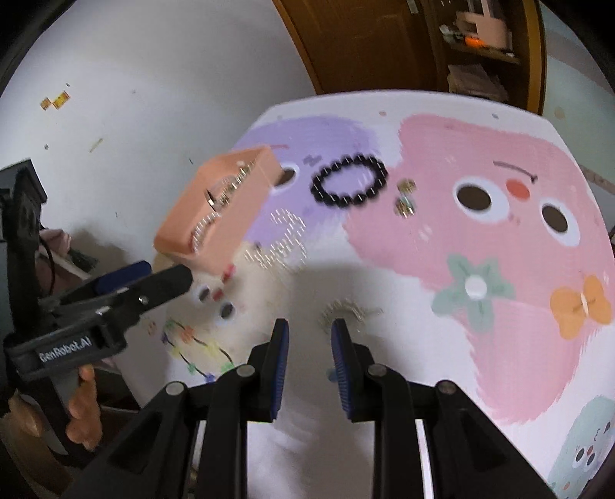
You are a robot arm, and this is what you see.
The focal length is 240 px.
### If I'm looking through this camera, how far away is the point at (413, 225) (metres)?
0.206

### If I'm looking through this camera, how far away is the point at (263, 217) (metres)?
0.280

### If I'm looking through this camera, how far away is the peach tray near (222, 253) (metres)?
0.247

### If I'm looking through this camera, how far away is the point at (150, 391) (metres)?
0.210

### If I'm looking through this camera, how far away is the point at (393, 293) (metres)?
0.182

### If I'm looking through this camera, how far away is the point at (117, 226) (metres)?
0.618

